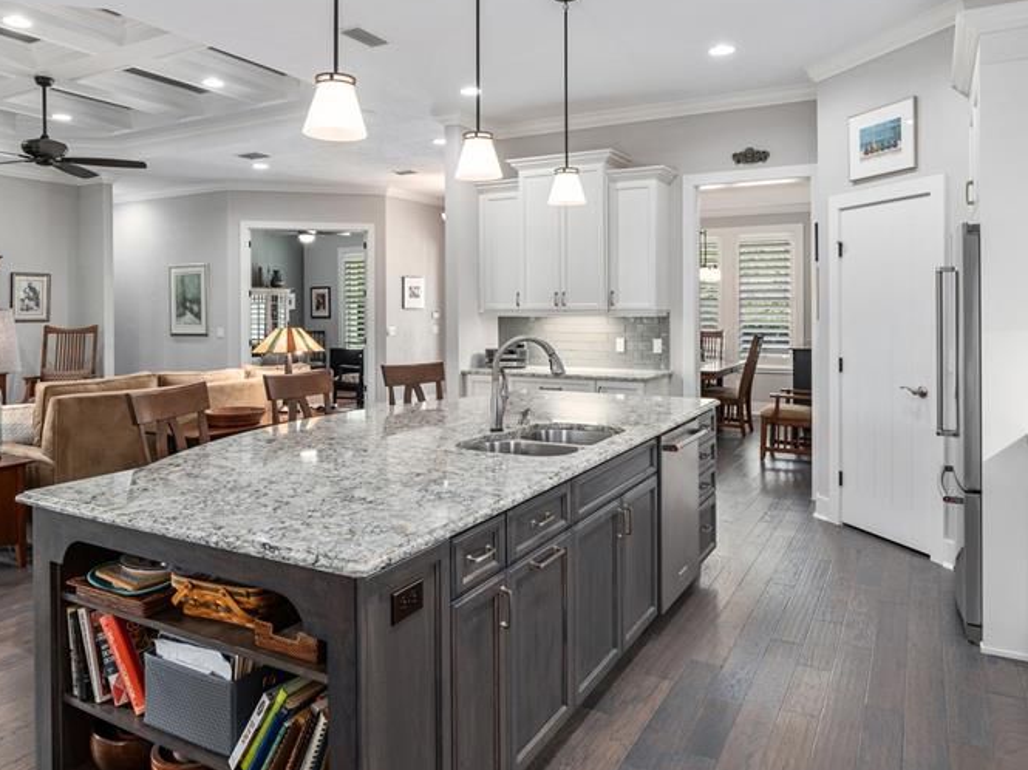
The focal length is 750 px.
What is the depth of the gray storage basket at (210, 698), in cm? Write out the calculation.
Endpoints: (144, 675), (278, 675)
Actual size ≈ 32.1 cm
Size in pixels = 278 − 144 = 134 px
Distance from the camera = focal length × actual size / size in pixels = 750 × 32.1 / 134 = 179.7 cm
